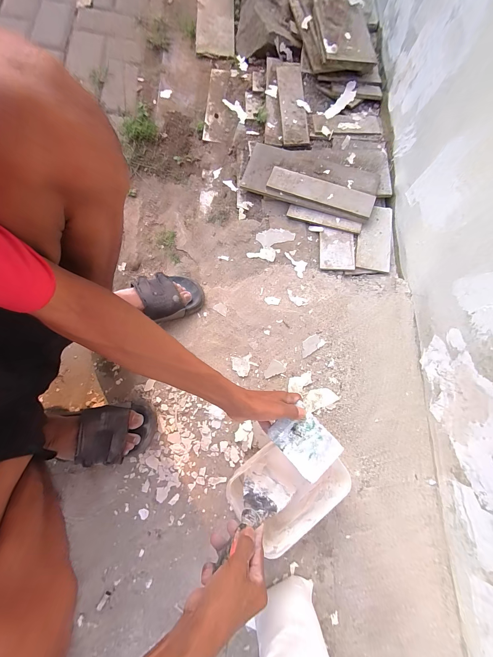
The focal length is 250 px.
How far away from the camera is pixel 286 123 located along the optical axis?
0.73 m

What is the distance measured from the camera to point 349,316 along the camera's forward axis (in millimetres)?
593

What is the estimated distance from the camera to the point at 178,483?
494mm

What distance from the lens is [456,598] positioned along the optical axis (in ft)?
1.54

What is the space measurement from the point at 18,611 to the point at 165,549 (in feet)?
1.25

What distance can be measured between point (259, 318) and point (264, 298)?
0.05 metres

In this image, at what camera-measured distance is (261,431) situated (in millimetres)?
526

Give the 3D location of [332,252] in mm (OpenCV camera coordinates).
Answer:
(222, -195, 639)

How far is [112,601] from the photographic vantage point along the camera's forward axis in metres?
0.46

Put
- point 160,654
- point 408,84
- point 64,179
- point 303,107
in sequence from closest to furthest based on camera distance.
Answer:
point 64,179, point 160,654, point 408,84, point 303,107

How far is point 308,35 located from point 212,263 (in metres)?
0.77

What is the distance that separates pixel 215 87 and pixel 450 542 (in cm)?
133.4

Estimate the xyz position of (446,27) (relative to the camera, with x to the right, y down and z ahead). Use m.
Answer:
(0.420, -0.634, 0.523)

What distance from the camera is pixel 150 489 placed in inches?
19.53

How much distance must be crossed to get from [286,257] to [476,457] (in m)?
0.55

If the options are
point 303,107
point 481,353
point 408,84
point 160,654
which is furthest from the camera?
point 303,107

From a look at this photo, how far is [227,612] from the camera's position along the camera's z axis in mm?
267

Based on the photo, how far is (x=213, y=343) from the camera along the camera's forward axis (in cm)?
57.1

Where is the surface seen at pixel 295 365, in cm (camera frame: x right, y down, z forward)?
(11.2, 8.3, 56.3)

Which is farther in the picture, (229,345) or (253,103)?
(253,103)

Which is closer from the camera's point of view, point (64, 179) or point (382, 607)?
point (64, 179)

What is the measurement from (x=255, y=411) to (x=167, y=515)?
319 millimetres

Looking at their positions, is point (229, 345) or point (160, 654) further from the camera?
point (229, 345)
